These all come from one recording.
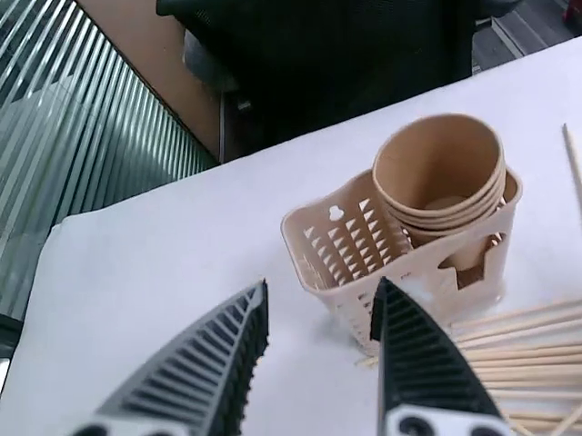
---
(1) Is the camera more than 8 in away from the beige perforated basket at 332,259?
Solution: yes
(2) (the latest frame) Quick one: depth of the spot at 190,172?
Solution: The camera is 43.5 in from the spot at 190,172.
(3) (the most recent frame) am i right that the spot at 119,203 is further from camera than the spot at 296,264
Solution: yes
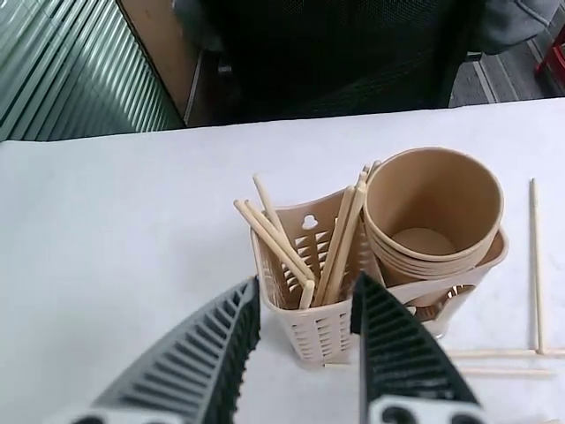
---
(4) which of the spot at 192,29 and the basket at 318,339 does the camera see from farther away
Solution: Looks like the spot at 192,29.
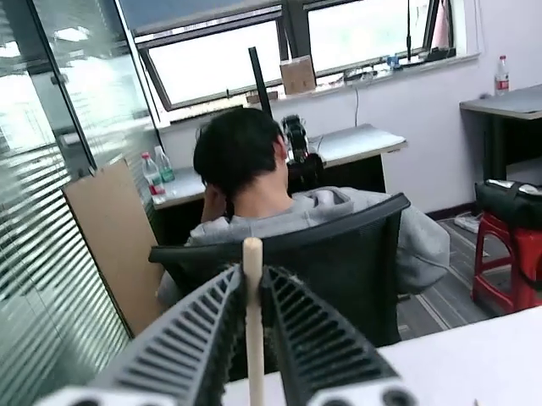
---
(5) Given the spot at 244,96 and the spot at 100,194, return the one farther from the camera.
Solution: The spot at 244,96 is the farther one.
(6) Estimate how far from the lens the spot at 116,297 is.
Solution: 40.1 in, roughly.
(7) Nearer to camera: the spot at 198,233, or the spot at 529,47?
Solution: It's the spot at 198,233.
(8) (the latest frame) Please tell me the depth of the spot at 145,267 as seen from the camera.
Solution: The spot at 145,267 sits about 47.3 in away.
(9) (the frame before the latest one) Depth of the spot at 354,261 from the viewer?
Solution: The spot at 354,261 sits about 10.7 in away.
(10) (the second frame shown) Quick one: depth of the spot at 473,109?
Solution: The depth is 19.1 in.
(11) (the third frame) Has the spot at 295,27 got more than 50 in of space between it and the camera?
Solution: yes
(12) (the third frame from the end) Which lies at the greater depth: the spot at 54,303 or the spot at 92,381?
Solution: The spot at 54,303 is deeper.
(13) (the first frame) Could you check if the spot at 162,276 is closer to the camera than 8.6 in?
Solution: no
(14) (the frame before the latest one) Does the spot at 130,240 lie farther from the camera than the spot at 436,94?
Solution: no
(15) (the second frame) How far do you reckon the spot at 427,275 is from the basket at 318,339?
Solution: Estimated: 3.8 in.
